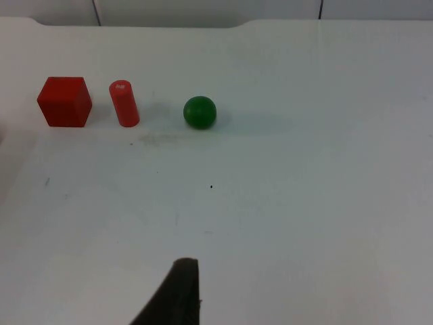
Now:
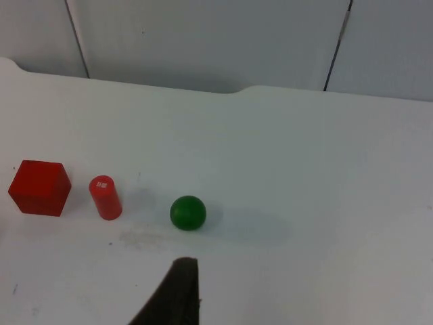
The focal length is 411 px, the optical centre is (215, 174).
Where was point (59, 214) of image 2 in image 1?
[83, 125]
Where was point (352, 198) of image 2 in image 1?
[351, 96]
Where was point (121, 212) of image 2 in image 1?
[139, 121]
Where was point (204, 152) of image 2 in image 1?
[211, 72]
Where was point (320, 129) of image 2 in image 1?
[317, 48]
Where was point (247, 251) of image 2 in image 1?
[256, 142]
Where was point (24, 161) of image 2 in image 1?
[49, 78]
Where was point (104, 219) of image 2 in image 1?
[124, 126]
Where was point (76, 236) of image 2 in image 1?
[100, 141]
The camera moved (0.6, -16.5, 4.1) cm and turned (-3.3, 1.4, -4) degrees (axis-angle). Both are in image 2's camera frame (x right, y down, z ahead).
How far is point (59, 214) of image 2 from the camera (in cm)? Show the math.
Match in image 1: (83, 125)
Lens distortion: small
With the camera's turn undone = (83, 125) rotated by (3.3, -1.4, 4) degrees = (75, 91)
Disparity in y = 91 - 214 = -123 px
Pixels from centre = 91 - 174 = -83 px
Depth = (focal length * move down - pixels from centre * move ahead) / disparity = (411 * (-16.5) - (-83) * 4.1) / (-123) = (-6781.5 - (-340.3)) / (-123) = -6441.2 / (-123) = 52.4 cm
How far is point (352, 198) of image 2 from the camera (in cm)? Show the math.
Match in image 1: (351, 96)
Lens distortion: small
With the camera's turn undone = (351, 96) rotated by (3.3, -1.4, 4) degrees = (347, 81)
Disparity in y = 81 - 198 = -117 px
Pixels from centre = 81 - 174 = -93 px
Depth = (focal length * move down - pixels from centre * move ahead) / disparity = (411 * (-16.5) - (-93) * 4.1) / (-117) = (-6781.5 - (-381.3)) / (-117) = -6400.2 / (-117) = 54.7 cm
